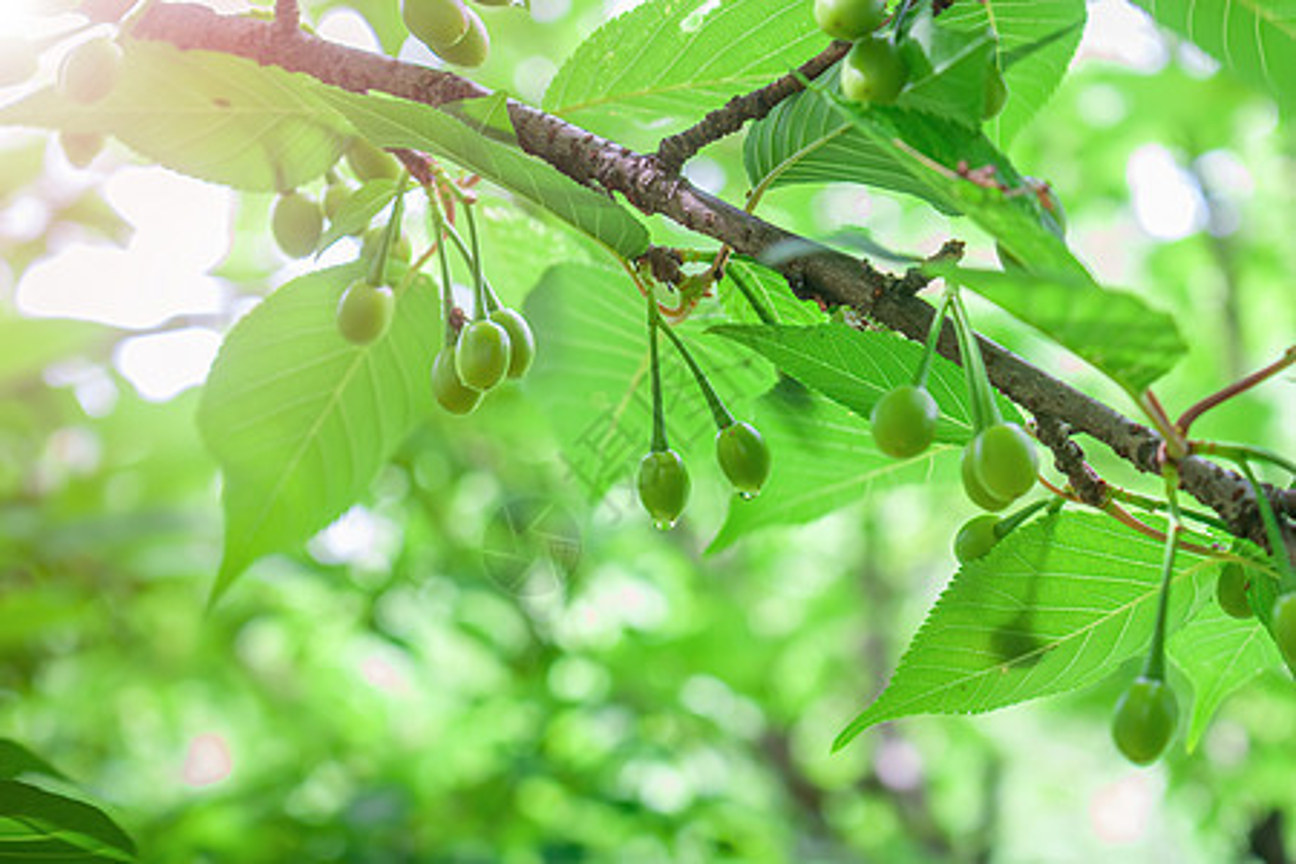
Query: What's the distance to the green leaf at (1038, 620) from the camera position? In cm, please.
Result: 27.8
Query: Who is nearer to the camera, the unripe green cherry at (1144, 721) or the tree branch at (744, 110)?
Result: unripe green cherry
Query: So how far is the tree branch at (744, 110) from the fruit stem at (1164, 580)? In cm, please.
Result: 10.2
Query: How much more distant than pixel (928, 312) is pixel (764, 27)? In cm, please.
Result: 6.2
